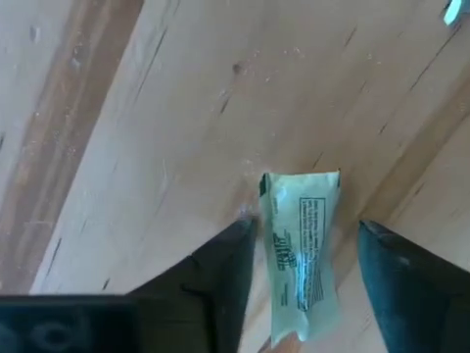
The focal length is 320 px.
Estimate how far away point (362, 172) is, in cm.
9.3
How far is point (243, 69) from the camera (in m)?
0.08
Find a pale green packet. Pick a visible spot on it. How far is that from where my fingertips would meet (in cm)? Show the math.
Where the fingertips would meet: pixel (310, 235), depth ~ 11.0 cm
Pale green packet: pixel (297, 196), depth ~ 8.8 cm
Forward = object depth - fingertip depth = 8.8 - 11.0 = -2.2 cm
Right of the fingertips ~ -0.6 cm
Down from the fingertips ~ -1.4 cm
Distance = sqrt(forward**2 + right**2 + down**2) = sqrt((-2.2)**2 + (-0.6)**2 + (-1.4)**2) = 2.7 cm
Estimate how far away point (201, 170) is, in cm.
9.3
